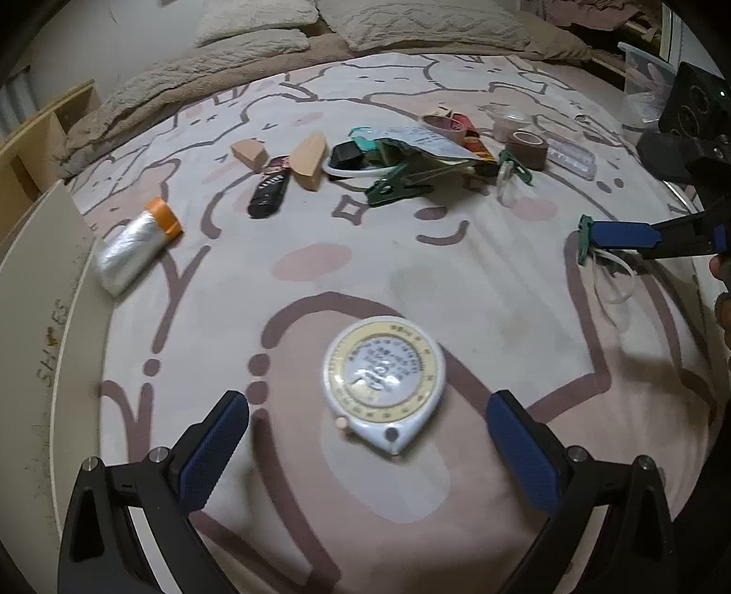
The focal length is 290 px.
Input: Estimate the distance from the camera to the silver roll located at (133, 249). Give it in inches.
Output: 7
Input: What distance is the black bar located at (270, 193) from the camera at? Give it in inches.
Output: 8
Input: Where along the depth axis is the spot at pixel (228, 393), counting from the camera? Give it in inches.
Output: 4
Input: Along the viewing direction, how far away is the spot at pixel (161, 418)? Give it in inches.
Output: 5
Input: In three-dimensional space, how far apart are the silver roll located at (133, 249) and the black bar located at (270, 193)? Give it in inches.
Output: 5
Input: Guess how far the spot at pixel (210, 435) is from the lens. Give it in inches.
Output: 3
